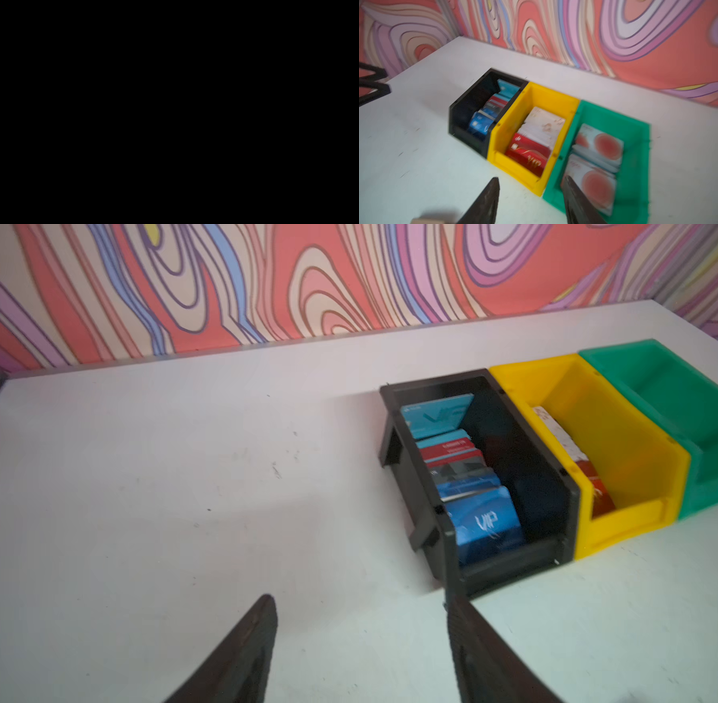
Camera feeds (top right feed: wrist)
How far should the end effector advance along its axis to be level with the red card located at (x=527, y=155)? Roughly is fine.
0.14 m
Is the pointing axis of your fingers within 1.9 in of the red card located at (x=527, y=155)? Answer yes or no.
no
